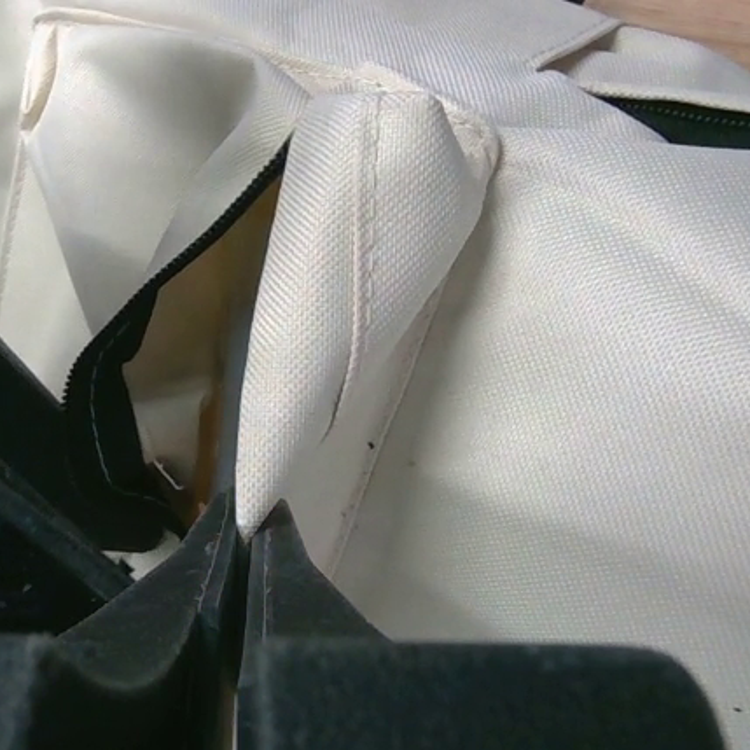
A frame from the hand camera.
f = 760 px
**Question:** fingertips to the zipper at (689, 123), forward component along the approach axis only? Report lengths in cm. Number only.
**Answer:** 11.4

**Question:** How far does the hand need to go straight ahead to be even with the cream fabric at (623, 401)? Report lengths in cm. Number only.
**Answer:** 4.4

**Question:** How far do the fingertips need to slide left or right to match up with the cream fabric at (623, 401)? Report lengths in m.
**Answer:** right 0.092

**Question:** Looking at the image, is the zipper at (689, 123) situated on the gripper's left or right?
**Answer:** right

